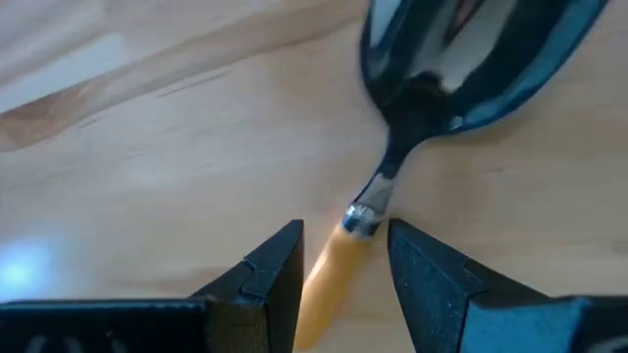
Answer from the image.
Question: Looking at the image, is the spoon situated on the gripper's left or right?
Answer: Right

